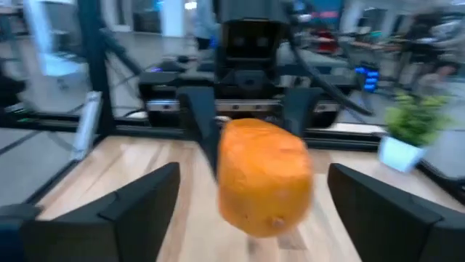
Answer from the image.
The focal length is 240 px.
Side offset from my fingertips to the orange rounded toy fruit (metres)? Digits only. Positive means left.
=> -0.003
